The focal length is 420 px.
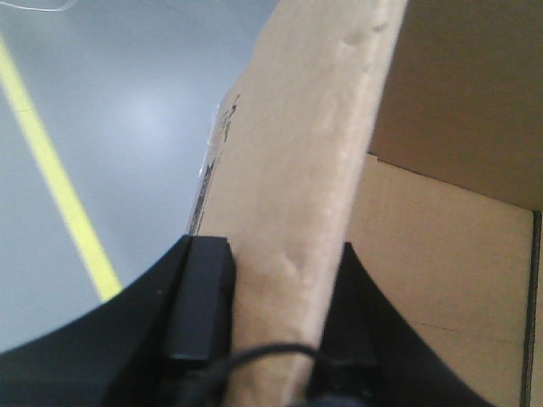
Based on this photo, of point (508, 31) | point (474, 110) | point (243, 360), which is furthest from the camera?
point (474, 110)

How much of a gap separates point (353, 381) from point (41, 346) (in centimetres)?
5.0

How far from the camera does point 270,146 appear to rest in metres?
0.118

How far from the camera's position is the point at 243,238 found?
11.2cm

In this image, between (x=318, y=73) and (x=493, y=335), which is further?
(x=493, y=335)

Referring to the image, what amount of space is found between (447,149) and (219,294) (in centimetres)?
28.3

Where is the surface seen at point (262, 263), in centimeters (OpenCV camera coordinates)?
(0.0, 1.7, 9.3)

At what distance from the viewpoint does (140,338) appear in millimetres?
68

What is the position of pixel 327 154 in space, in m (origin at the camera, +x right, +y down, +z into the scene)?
(0.014, -0.006, 0.086)

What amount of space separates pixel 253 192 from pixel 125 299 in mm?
49

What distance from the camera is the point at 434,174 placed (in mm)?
356

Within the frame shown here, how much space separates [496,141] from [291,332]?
28.6cm

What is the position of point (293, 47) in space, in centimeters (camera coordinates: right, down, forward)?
(1.0, -4.3, 13.0)

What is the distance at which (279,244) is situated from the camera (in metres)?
0.089

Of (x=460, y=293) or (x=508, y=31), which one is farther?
(x=460, y=293)

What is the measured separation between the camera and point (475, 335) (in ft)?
1.146

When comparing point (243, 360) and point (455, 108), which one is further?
point (455, 108)

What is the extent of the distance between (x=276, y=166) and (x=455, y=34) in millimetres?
155

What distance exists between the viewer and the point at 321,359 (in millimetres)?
71

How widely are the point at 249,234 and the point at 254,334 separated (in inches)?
1.20

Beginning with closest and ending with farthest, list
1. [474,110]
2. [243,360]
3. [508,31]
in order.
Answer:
[243,360] < [508,31] < [474,110]

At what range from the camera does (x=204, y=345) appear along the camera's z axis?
0.250 ft

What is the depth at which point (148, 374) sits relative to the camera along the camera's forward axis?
0.231 feet
